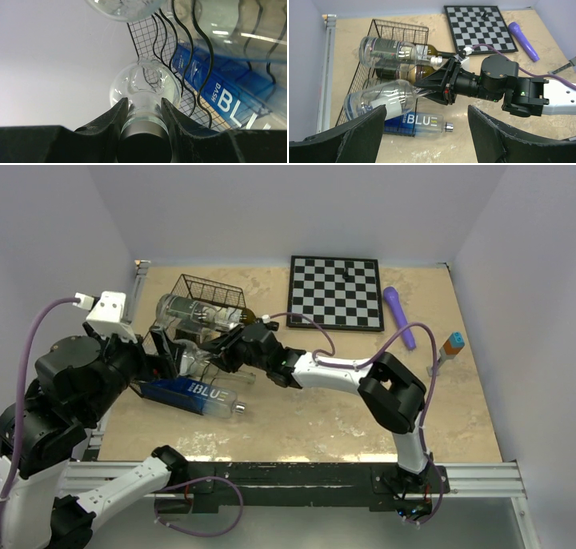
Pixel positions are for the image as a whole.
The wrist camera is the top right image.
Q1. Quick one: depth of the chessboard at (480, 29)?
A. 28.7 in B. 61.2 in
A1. A

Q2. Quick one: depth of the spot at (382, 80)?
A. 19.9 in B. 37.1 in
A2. A

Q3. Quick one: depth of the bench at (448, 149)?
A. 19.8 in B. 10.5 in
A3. A

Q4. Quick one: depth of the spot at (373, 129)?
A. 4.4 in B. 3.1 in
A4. A

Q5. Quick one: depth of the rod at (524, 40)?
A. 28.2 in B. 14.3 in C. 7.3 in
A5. A

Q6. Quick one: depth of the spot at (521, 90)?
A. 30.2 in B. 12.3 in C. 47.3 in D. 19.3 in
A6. B

